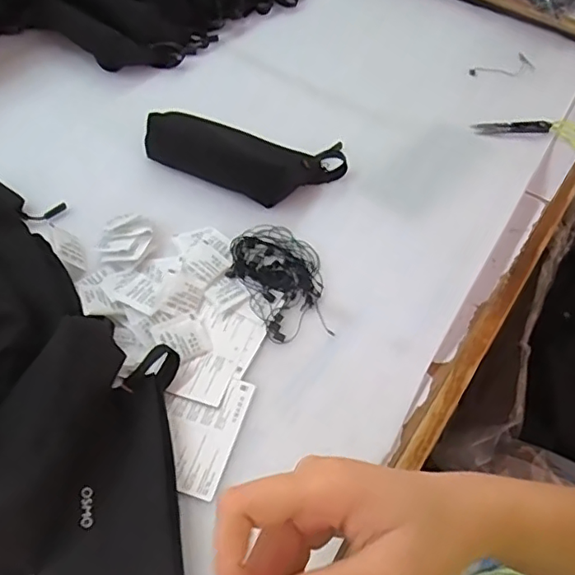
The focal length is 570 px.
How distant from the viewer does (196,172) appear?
61.0 centimetres

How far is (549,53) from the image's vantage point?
0.80 meters

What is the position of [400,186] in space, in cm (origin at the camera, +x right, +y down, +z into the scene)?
(12.4, -11.0, 62.2)

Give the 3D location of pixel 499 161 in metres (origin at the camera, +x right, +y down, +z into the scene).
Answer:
(0.245, -0.146, 0.658)

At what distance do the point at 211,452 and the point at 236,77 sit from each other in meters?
0.50

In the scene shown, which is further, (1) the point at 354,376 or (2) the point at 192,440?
(1) the point at 354,376

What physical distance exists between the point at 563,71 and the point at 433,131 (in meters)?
0.27

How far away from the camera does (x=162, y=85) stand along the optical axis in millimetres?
702

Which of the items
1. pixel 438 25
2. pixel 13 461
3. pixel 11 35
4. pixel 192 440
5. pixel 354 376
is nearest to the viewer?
pixel 13 461

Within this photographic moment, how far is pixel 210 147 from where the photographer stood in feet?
1.99

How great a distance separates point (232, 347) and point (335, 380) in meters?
0.09

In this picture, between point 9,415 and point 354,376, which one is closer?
point 9,415

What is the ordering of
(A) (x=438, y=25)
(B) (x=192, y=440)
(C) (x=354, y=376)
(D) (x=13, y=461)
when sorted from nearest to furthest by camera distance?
(D) (x=13, y=461), (B) (x=192, y=440), (C) (x=354, y=376), (A) (x=438, y=25)

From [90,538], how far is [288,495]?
217 mm

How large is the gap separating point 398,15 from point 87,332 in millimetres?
660

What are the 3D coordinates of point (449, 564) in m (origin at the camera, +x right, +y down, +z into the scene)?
(0.067, 0.114, 0.234)

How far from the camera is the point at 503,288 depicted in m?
0.56

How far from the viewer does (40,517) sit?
0.36 metres

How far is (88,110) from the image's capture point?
0.67 m

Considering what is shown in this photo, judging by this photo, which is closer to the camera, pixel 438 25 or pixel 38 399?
pixel 38 399

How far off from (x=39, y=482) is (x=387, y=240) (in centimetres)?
38.4

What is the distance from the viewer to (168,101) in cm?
68.6

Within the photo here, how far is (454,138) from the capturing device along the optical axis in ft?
2.18
